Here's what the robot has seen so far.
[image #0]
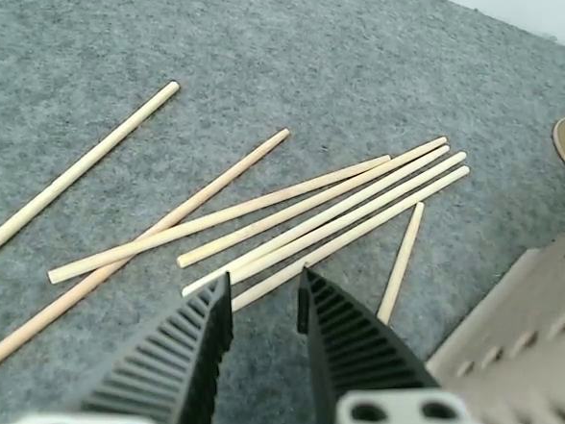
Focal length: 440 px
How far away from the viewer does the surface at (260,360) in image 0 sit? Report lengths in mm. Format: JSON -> {"answer_mm": 160}
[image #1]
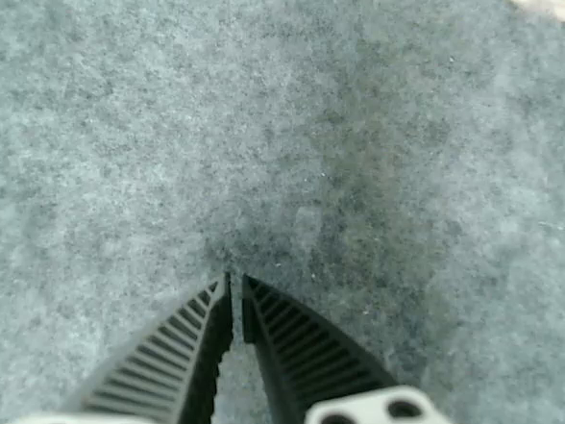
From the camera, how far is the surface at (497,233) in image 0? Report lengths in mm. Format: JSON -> {"answer_mm": 200}
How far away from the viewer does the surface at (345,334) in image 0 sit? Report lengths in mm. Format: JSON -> {"answer_mm": 108}
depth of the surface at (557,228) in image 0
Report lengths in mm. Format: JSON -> {"answer_mm": 203}
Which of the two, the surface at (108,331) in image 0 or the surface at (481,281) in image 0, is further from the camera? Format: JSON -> {"answer": "surface at (481,281) in image 0"}
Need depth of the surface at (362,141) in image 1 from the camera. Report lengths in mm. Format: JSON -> {"answer_mm": 163}
